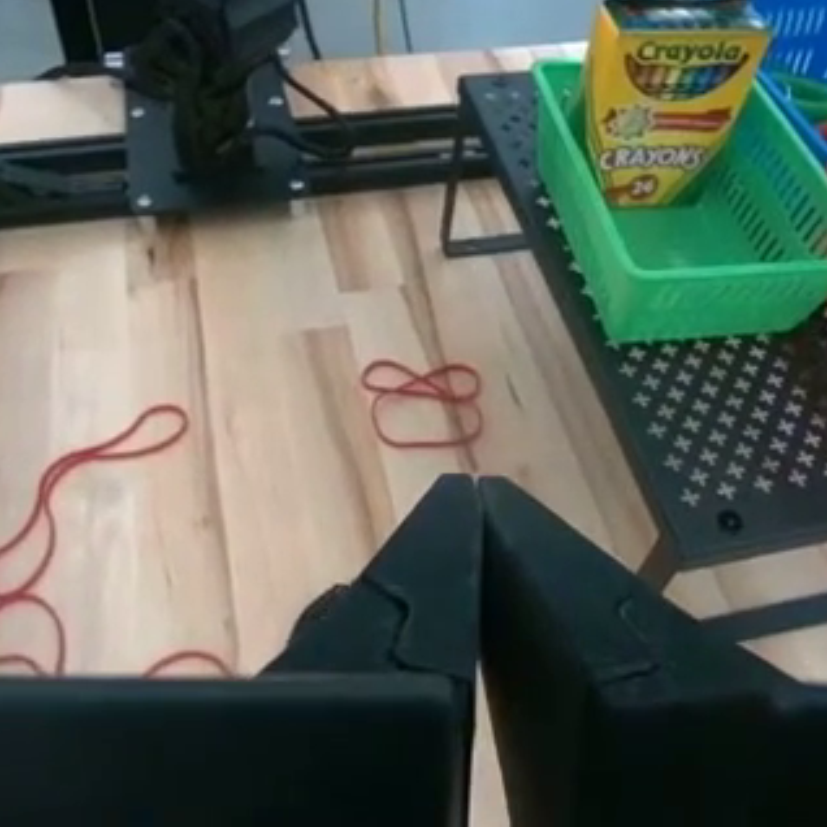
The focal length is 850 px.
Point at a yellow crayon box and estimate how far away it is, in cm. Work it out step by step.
Position in the image: (677, 48)
Edges: (581, 103), (749, 88)
Apparent span = √((749 − 581)² + (103 − 88)²) = 169 px
True span ≈ 7.5 cm
Distance from the camera = focal length × true span ÷ apparent span = 850 × 7.5 ÷ 169 = 37.7 cm
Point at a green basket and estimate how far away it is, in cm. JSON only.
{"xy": [758, 276], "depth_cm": 32.6}
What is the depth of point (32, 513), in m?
0.451
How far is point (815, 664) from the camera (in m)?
0.426
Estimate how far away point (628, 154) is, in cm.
40.2
